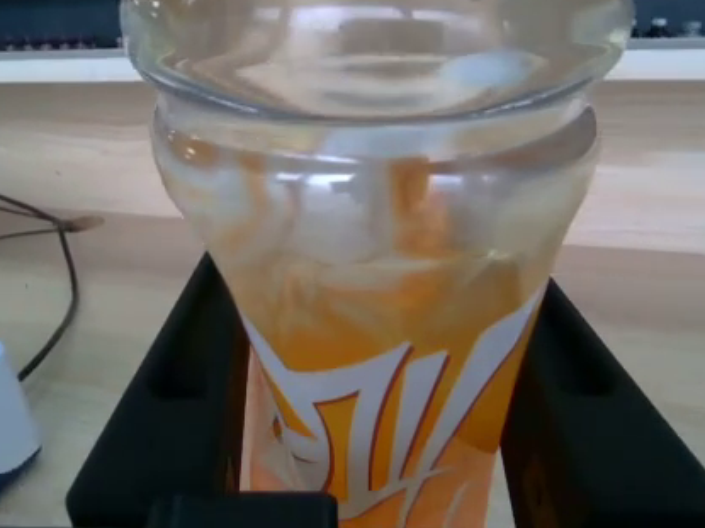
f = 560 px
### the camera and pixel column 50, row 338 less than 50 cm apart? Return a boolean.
True

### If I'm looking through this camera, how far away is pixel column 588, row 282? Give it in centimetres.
46.1 cm

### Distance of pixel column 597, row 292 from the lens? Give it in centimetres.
44.7 cm

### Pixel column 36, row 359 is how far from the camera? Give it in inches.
14.3 in

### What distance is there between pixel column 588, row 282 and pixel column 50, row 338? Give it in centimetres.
41.5 cm

